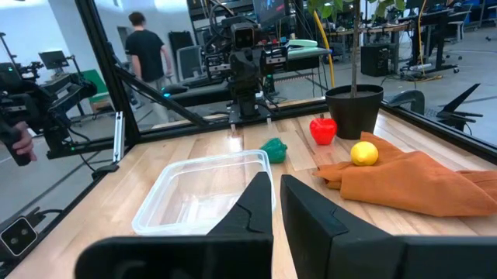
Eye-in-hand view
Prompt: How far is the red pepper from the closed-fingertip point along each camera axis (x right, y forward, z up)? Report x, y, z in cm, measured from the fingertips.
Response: (14.8, 41.8, 5.5)

